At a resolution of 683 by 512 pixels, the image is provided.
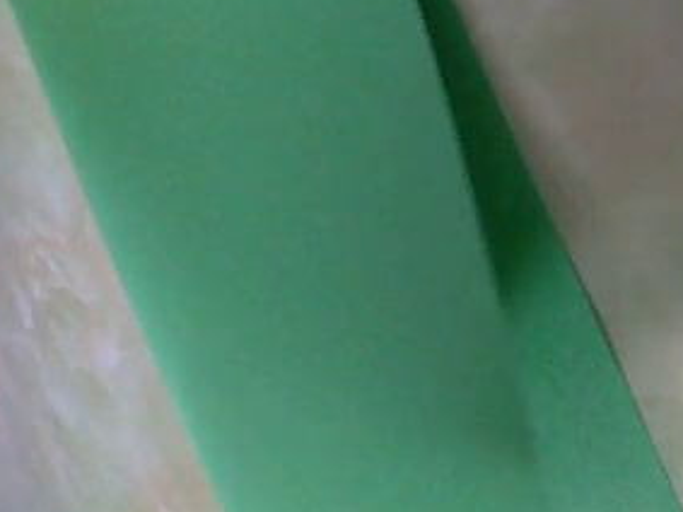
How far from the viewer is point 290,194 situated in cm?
14.0

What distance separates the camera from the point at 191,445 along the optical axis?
0.672ft

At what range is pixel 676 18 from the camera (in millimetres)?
83

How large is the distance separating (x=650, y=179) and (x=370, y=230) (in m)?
0.05

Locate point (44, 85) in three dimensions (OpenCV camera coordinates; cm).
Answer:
(-5.5, -3.2, 18.7)

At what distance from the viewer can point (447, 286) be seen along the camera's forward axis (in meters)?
0.12

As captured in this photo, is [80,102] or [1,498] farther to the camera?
[1,498]

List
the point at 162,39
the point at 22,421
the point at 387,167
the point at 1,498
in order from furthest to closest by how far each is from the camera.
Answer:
the point at 1,498 → the point at 22,421 → the point at 162,39 → the point at 387,167

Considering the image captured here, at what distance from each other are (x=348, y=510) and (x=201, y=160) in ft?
0.21

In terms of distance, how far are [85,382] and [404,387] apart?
121 millimetres

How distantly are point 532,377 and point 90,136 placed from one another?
101 mm

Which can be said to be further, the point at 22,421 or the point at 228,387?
the point at 22,421

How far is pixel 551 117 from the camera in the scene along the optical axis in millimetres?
99

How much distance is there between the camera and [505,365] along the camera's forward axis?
4.71 inches

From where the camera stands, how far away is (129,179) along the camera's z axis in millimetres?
176

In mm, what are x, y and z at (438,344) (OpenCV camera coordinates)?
(13, 12, 128)

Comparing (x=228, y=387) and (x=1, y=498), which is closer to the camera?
(x=228, y=387)

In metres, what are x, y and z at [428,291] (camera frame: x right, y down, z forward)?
(0.012, 0.005, 0.126)

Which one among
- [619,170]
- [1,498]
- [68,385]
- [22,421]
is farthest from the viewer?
[1,498]

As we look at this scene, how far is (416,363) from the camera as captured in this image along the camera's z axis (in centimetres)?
13.4

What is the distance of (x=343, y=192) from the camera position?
0.13 metres

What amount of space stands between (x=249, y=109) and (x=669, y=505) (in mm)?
80

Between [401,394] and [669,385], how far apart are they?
1.88 inches
